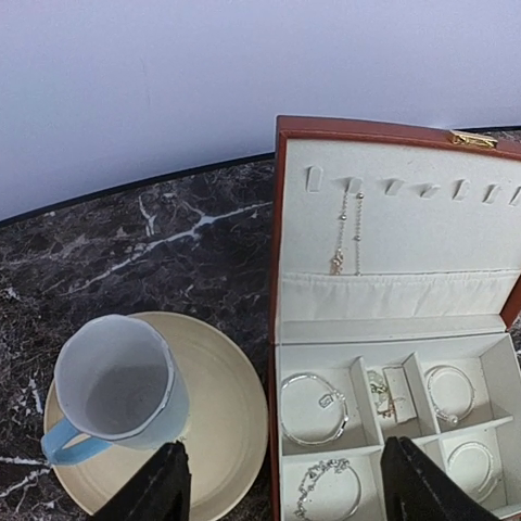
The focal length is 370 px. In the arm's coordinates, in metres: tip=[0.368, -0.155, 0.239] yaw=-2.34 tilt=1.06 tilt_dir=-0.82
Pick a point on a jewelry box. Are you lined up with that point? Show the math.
Jewelry box: at (416, 236)
Where the gripper would land, going straight down: (263, 488)
Error right in the image ≈ 0.104 m
Error up in the image ≈ 0.155 m
Image right, in the arm's axes = (cos(yaw), sin(yaw)) = (cos(-2.34), sin(-2.34)) = (-0.696, -0.718)
Image up, in the arm's axes = (-sin(yaw), cos(yaw)) = (0.718, -0.696)
Move = error right · image right + error up · image up = 0.104 · (-0.696, -0.718) + 0.155 · (0.718, -0.696) = (0.039, -0.183) m
Goal = tip + move = (0.368, -0.155) + (0.039, -0.183) = (0.407, -0.338) m
Distance to move = √(0.039² + (-0.183)²) = 0.187 m
Lined up (within 0.02 m)? 0.187 ≥ 0.02, so no
